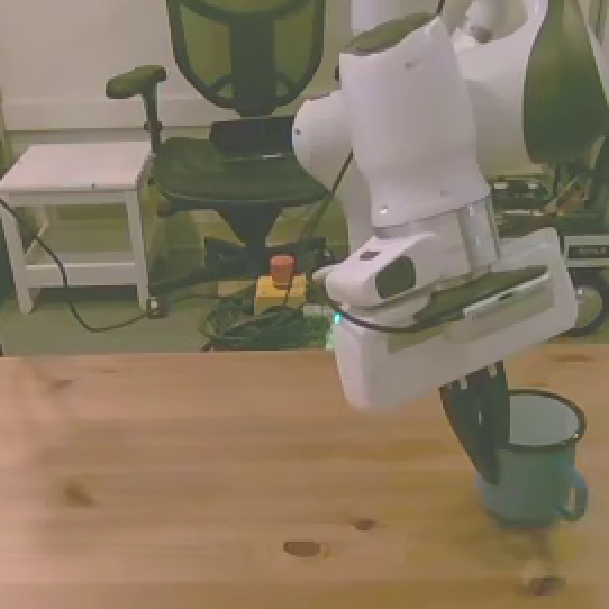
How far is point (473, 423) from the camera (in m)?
0.69
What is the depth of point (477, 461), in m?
0.71
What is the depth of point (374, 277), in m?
0.62
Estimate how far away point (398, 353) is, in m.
0.65
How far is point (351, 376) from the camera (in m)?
0.64
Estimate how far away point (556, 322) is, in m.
0.69
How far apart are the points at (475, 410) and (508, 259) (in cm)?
11.6
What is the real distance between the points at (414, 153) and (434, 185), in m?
0.03
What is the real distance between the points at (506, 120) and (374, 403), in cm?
22.6
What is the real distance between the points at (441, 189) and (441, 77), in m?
0.07
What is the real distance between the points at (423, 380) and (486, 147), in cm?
18.0
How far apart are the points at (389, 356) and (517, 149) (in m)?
0.18
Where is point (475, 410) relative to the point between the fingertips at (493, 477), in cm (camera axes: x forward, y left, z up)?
-3.2, 2.2, 5.4
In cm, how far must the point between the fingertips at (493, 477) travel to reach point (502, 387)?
7.7
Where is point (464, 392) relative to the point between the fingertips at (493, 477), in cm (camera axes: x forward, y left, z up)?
-3.9, 3.3, 6.8
